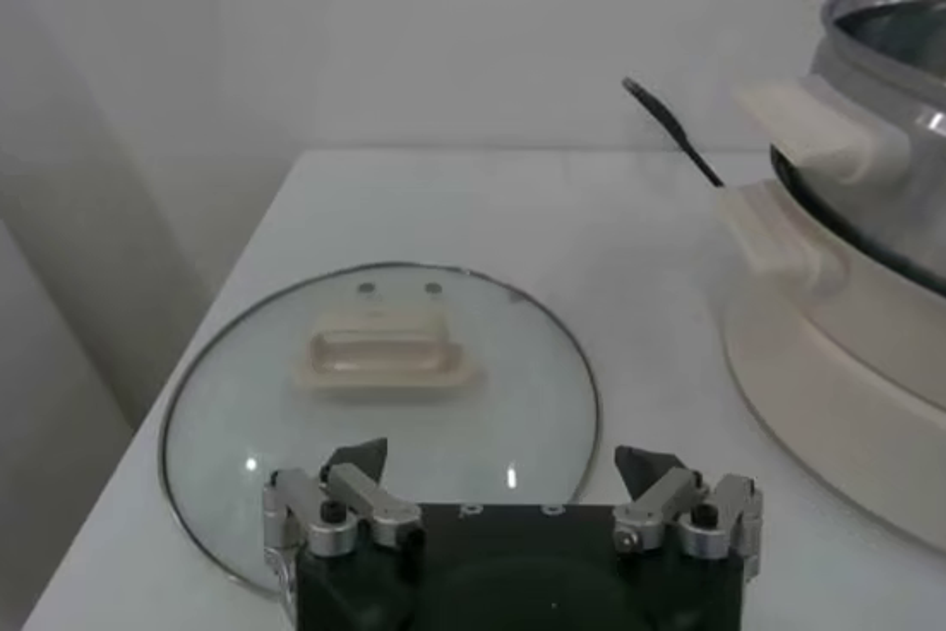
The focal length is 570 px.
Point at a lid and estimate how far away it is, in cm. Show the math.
Location: (410, 354)
Edges: (161, 474), (580, 348)
Size in the image = sqrt((580 - 161)^2 + (474 - 348)^2) = 438 px
Real size ≈ 27.9 cm
Depth = focal length * real size / size in the image = 570 * 27.9 / 438 = 36.3 cm
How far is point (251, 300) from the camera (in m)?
0.445
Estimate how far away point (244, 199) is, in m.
0.691
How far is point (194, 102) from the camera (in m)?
0.615
